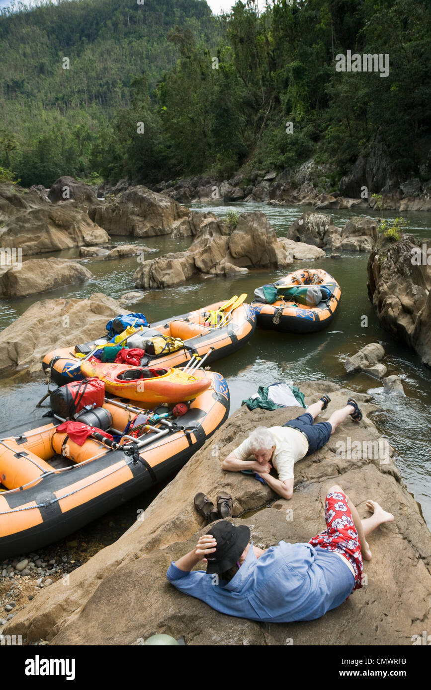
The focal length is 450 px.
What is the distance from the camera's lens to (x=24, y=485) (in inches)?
181

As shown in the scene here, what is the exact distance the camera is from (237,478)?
12.5 feet

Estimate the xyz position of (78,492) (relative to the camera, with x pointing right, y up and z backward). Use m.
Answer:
(-1.39, -1.49, -4.54)

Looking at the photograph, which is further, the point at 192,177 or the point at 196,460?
the point at 192,177

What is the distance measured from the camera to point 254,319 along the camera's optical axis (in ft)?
30.4

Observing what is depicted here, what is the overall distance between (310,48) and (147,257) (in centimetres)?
2915

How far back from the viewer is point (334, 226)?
17.7 meters

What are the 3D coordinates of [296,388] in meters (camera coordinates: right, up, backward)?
(1.01, -0.54, -5.58)

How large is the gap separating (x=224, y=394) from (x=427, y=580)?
383 centimetres

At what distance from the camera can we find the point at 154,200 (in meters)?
24.5

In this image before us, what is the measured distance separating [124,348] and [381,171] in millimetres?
25642

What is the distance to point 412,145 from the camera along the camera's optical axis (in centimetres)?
2597

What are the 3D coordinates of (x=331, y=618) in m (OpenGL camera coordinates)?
(0.63, -1.48, -2.42)

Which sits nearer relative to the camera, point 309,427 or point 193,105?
point 309,427

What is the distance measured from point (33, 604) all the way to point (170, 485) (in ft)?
5.09

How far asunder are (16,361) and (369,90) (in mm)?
25073

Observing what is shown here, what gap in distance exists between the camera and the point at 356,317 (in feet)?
33.6

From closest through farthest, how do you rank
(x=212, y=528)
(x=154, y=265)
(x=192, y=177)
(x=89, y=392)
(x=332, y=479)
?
(x=212, y=528) < (x=332, y=479) < (x=89, y=392) < (x=154, y=265) < (x=192, y=177)

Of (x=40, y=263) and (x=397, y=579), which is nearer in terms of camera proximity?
(x=397, y=579)

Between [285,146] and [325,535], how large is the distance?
38.3 m

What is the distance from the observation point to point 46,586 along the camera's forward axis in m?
4.08

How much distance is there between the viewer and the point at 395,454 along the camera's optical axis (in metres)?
5.37

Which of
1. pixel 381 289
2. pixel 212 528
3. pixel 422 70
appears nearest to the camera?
pixel 212 528
